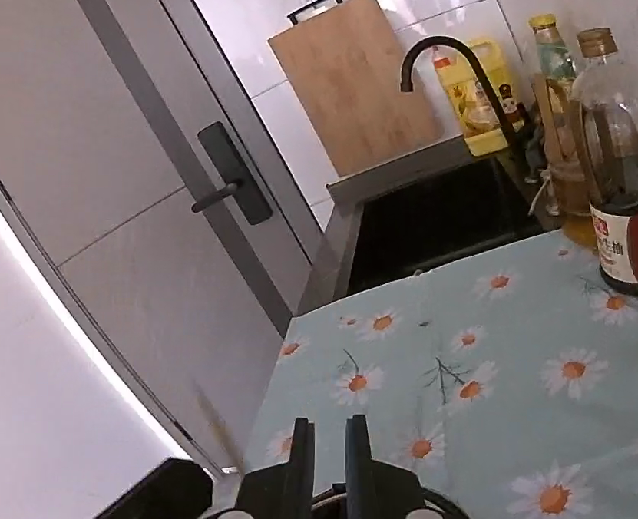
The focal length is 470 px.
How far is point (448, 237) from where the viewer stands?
39.98 inches

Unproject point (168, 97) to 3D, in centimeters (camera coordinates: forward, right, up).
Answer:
(109.1, -37.2, 41.3)

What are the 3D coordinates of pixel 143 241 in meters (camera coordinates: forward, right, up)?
(1.307, -0.509, 0.061)

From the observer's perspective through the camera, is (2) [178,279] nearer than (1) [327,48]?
No

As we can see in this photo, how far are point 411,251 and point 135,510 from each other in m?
0.939

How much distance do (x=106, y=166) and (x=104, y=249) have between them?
0.273 m

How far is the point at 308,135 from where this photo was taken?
107.4 centimetres

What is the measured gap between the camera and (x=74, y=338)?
58.65 inches

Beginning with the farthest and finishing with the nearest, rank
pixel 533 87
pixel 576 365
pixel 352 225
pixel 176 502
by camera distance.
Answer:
pixel 352 225 → pixel 533 87 → pixel 576 365 → pixel 176 502

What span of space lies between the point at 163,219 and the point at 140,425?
0.857 m

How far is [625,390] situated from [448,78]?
76.6 centimetres

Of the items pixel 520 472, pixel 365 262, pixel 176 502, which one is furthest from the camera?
pixel 365 262

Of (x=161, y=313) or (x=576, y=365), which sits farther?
(x=161, y=313)

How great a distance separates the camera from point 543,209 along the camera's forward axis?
637 mm

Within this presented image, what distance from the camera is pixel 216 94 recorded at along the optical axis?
1069 mm

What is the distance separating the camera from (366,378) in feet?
1.643

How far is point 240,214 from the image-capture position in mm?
1217

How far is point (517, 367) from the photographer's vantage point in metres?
0.405

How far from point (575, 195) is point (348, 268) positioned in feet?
1.275

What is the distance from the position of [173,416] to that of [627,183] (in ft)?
5.453

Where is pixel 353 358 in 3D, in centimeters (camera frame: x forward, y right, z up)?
(54.9, 4.1, -11.6)

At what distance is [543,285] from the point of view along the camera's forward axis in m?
0.489

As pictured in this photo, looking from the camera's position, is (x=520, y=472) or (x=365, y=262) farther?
(x=365, y=262)
